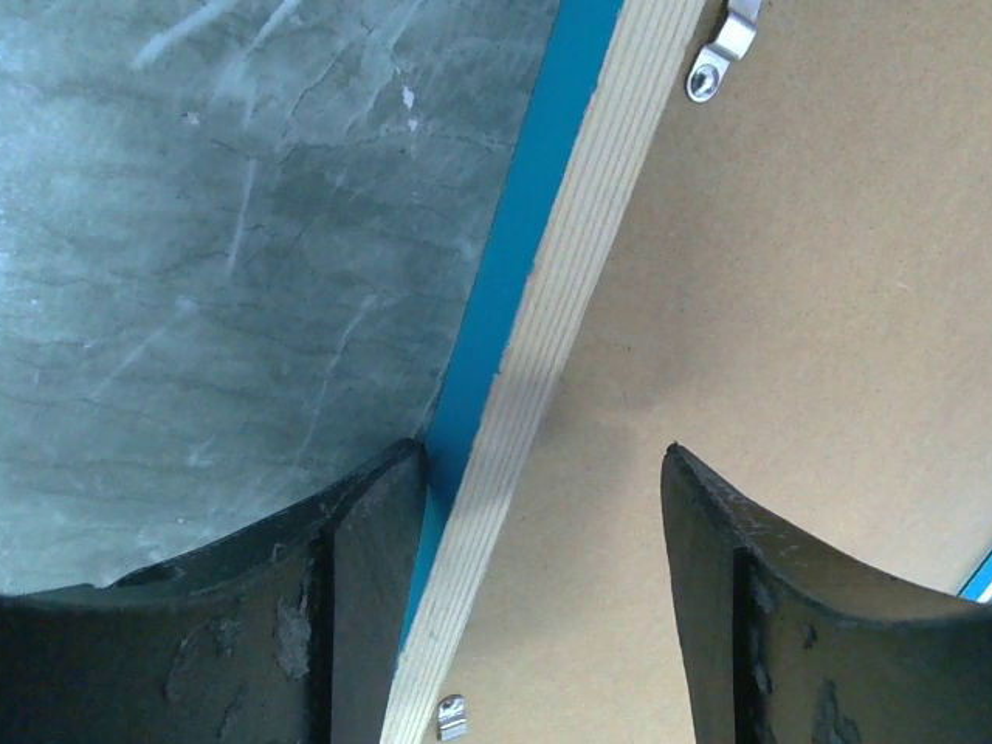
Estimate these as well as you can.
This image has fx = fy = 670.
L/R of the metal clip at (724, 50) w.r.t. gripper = right
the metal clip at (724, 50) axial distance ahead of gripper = 0.047 m
